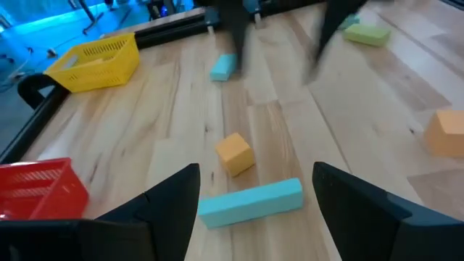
The Euclidean distance from the gripper fingertips to the bar at [249, 201] is 99mm.
The lateral move that lines the hand up with the orange cube at [235, 153] is 10mm to the left.
Counting only the direction the gripper points, the orange cube at [235, 153] is ahead of the jaw tips by 121mm.
